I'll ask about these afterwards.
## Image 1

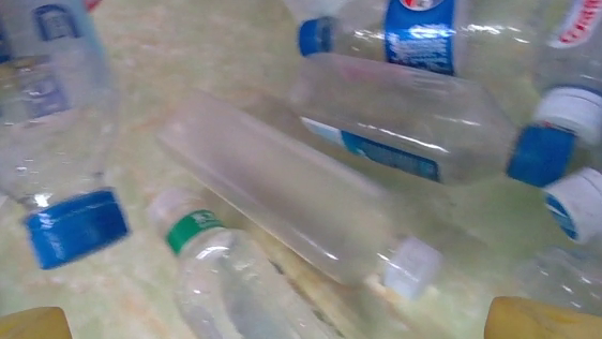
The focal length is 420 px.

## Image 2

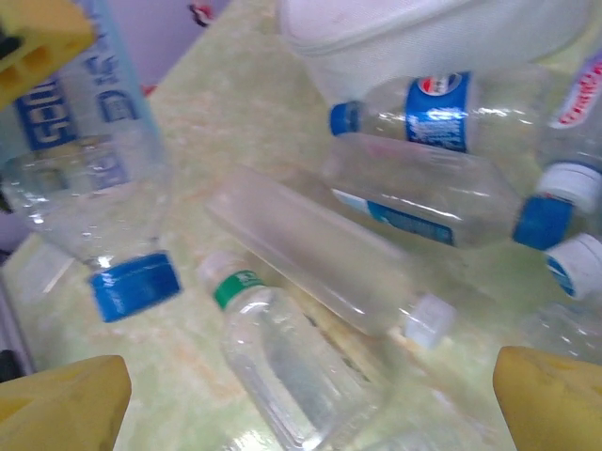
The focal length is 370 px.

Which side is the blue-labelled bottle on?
left

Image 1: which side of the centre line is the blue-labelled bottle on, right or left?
left

